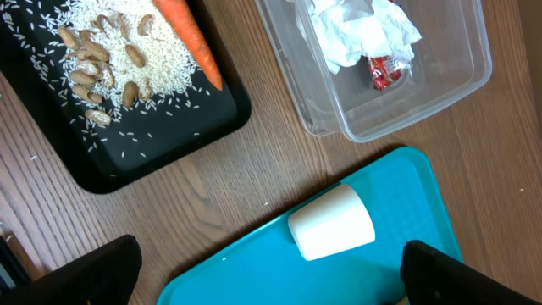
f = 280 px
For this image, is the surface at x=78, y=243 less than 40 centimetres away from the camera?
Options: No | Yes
Yes
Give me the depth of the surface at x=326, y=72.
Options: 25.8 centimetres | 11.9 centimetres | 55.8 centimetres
25.8 centimetres
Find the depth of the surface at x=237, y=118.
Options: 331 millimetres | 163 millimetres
331 millimetres
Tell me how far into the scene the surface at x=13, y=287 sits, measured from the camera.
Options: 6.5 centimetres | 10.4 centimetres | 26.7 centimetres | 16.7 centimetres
26.7 centimetres
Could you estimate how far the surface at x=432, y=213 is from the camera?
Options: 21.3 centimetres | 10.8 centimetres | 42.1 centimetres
42.1 centimetres
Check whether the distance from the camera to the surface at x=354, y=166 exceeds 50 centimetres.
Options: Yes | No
No
